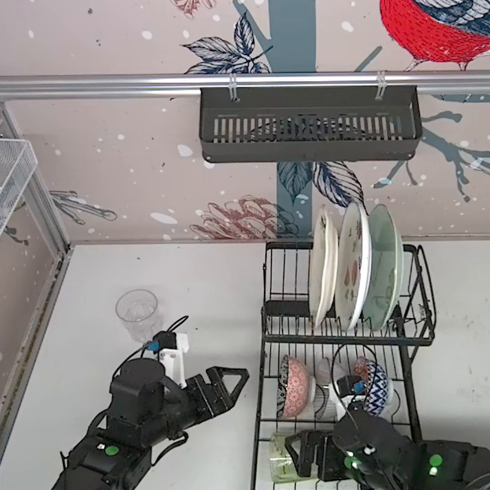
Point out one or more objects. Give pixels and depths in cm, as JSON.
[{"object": "clear plastic cup", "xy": [140, 310], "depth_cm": 106.7}, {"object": "pale green plate", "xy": [385, 288], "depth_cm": 71.1}, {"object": "cream plate", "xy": [323, 269], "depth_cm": 69.4}, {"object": "white patterned plate", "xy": [356, 293], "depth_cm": 69.1}]
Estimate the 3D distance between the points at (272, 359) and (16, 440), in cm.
49.5
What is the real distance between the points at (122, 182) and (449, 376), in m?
0.829
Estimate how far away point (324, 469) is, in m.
0.695
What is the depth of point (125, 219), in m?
1.229
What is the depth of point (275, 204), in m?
1.206
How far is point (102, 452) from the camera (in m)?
0.597
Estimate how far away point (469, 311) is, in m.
1.092
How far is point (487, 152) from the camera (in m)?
1.100
